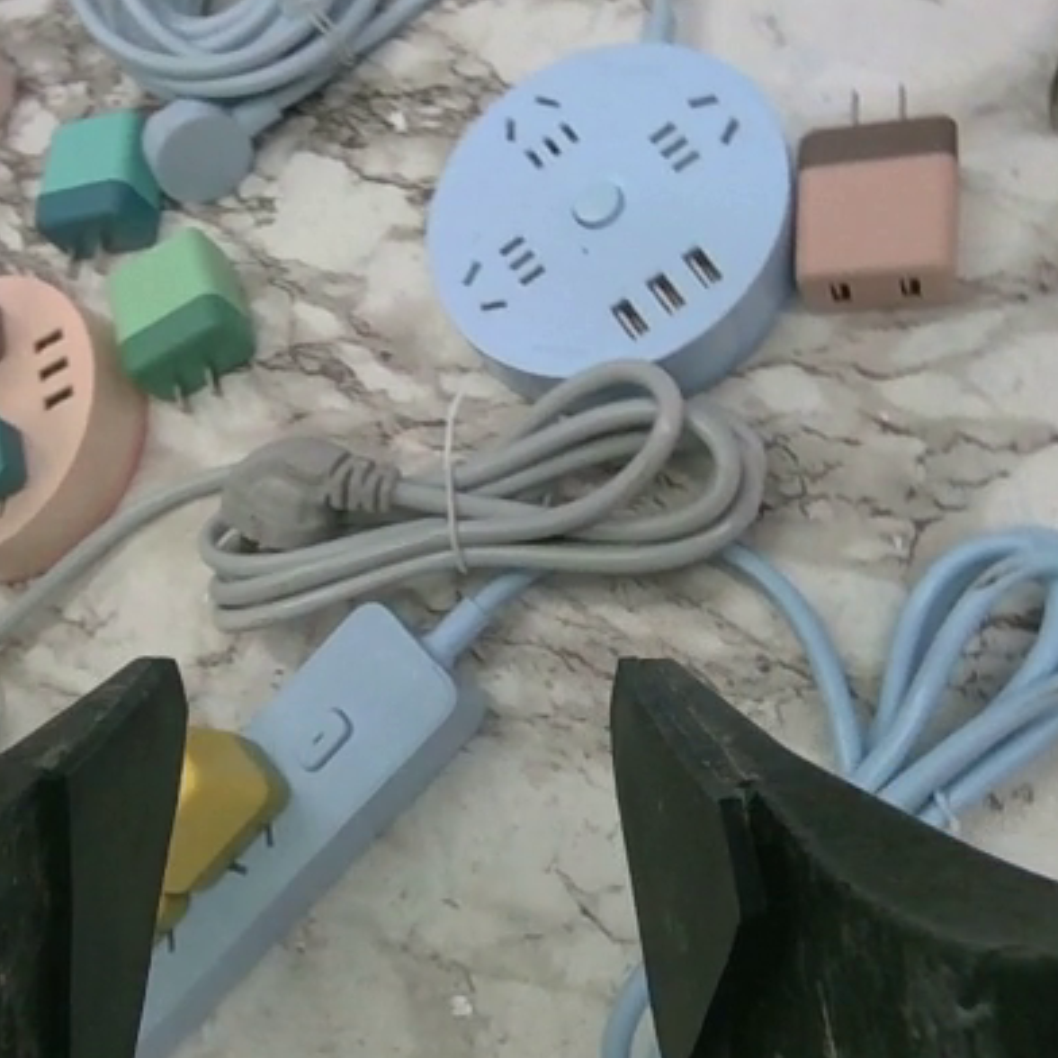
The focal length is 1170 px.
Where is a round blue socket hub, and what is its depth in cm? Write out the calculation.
Position in the image: (616, 184)
Edges: (430, 222), (789, 216)
Span in the image = sqrt((789 - 430)^2 + (222 - 216)^2) = 359 px
Real span: about 10.7 cm
Depth = focal length * real span / span in the image = 1170 * 10.7 / 359 = 34.9 cm
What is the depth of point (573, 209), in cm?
33.9
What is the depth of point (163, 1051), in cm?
34.3
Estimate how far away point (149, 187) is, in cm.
43.3
